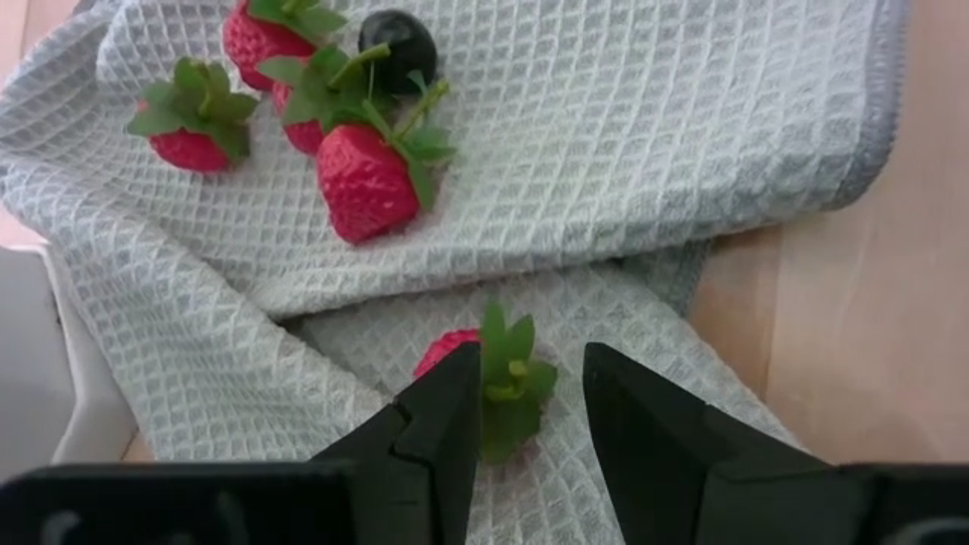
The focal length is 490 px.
Q: Would turning the camera right reduce the error in centring the strawberry located at <193, 114>?
A: No.
Q: Hit the strawberry located at <193, 114> from its right side, as seen in the image: would it move toward the picture's middle?
A: No.
Q: If you push the red berry located at <361, 167> sideways from its right side, as seen from the camera, does it move away from the gripper or toward the gripper?
A: Away from the gripper.
